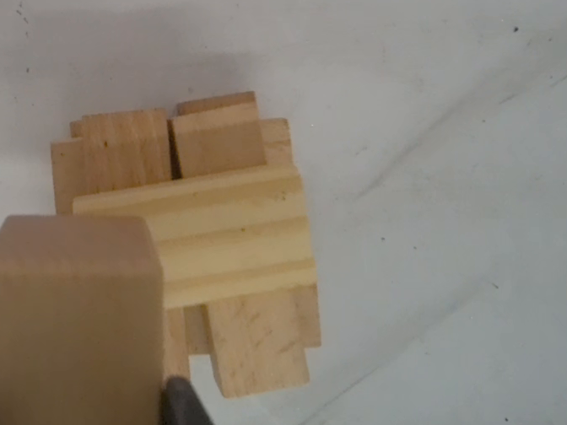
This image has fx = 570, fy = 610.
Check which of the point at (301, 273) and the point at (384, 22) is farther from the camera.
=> the point at (384, 22)
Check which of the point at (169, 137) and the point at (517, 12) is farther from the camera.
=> the point at (517, 12)
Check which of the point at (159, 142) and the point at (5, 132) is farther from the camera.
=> the point at (5, 132)
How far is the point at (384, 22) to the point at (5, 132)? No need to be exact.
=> around 142 mm
